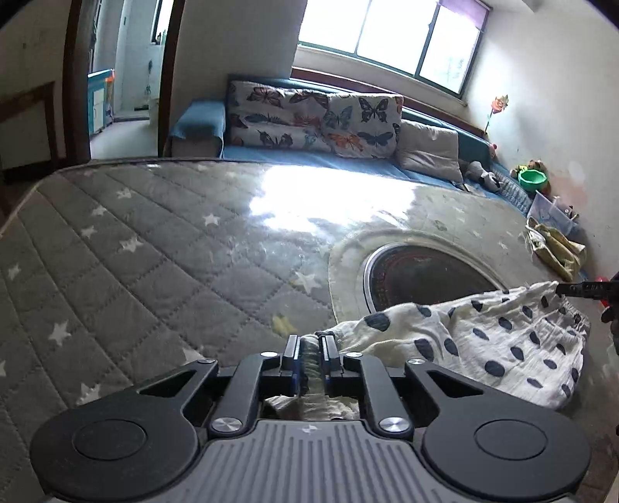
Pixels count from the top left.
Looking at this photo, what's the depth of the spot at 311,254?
30.6 centimeters
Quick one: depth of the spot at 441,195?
56.2 centimeters
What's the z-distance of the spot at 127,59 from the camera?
236.4 centimeters
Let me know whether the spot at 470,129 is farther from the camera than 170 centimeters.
Yes
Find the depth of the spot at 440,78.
225.7 centimeters
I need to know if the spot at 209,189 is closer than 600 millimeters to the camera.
Yes
